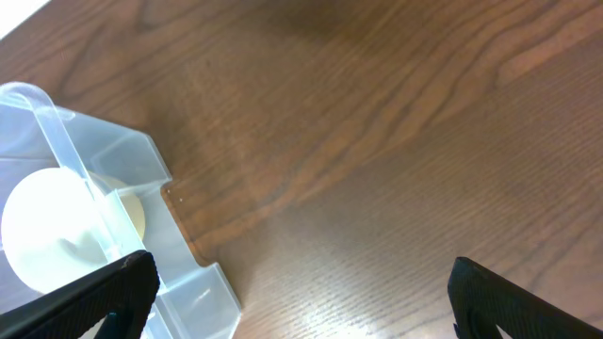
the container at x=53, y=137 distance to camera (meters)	0.210
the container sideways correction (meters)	left 0.171
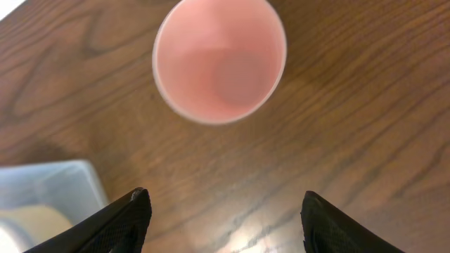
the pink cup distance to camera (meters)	0.203
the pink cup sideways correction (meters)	right 0.011
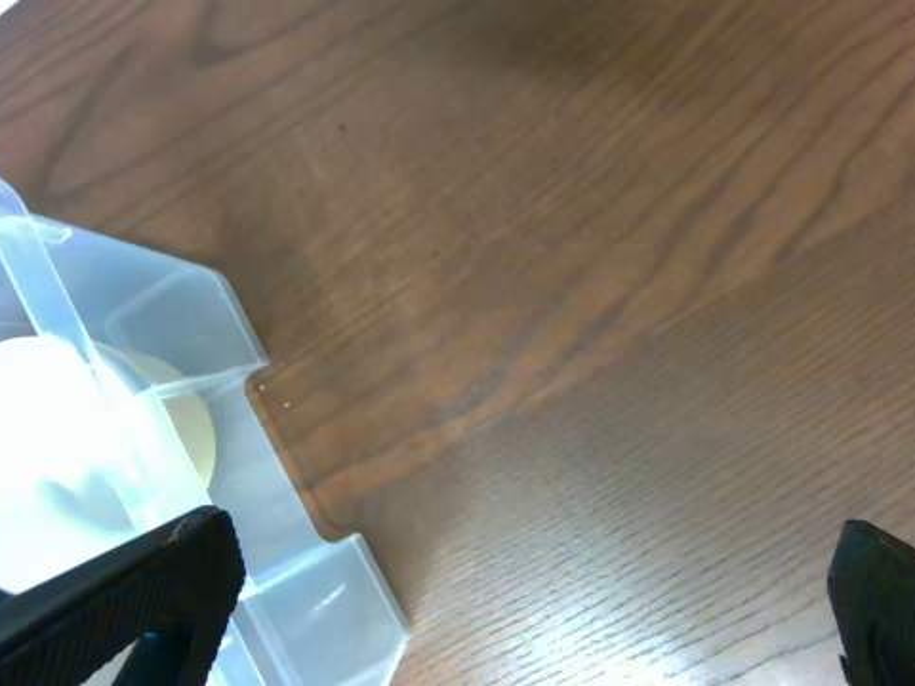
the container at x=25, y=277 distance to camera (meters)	0.208
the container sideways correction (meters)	left 0.171
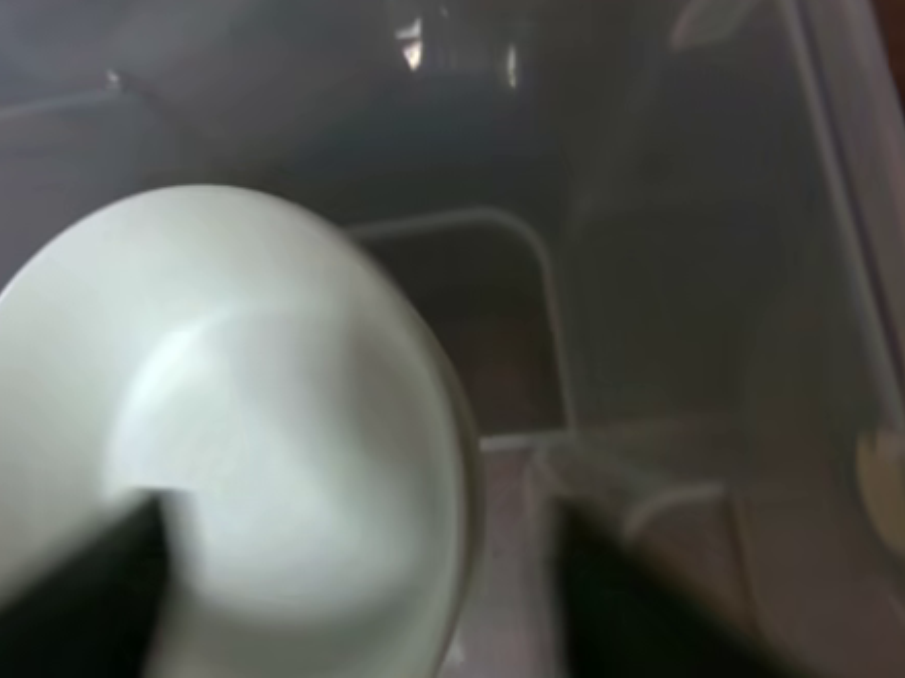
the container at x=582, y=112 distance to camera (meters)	0.211
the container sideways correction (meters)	right 0.071
